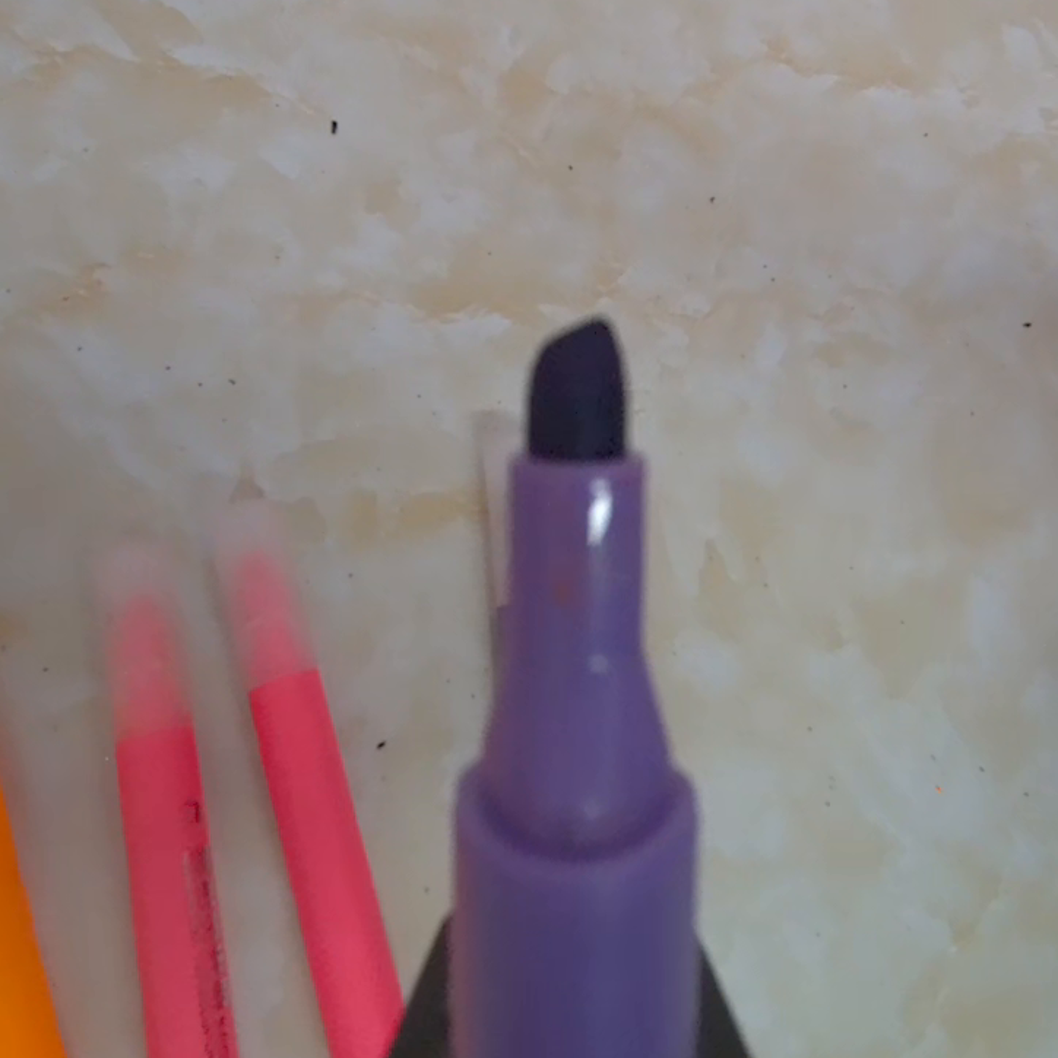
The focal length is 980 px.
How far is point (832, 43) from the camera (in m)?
0.301
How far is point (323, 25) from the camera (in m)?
0.264
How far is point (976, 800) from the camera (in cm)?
23.5
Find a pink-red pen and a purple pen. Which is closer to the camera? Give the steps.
Pink-red pen: pixel (162, 794), depth ≈ 18.9 cm
Purple pen: pixel (572, 892), depth ≈ 5.7 cm
Compare the depths: 5.7 < 18.9
Closer: purple pen
